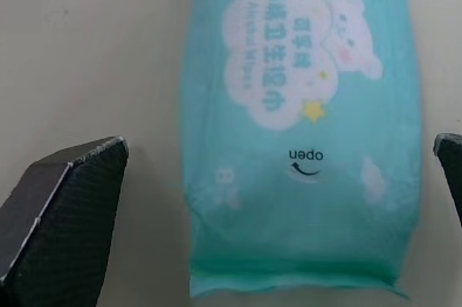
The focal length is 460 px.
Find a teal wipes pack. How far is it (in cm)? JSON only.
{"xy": [303, 97], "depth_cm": 9.5}
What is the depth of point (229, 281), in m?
0.086
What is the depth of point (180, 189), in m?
0.106
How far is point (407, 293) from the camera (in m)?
0.098
